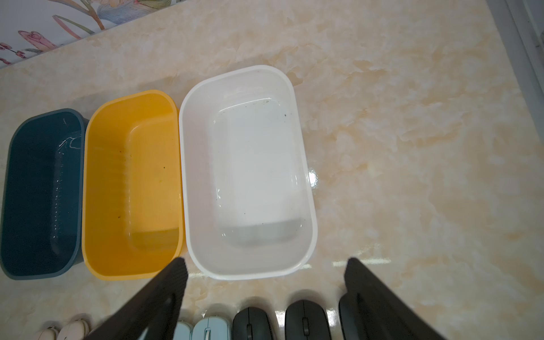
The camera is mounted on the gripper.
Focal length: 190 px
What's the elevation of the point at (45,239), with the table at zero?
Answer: It's 0.7 in up.
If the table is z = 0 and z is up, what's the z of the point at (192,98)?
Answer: Its height is 2.3 in.
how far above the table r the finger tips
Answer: The tips are 7.5 in up.
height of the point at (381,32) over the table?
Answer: Its height is 0.0 in.
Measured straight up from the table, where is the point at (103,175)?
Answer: It's 1.7 in up.
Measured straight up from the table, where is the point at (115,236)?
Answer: Its height is 0.9 in.
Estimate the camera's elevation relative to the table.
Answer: The camera is at 11.4 in.
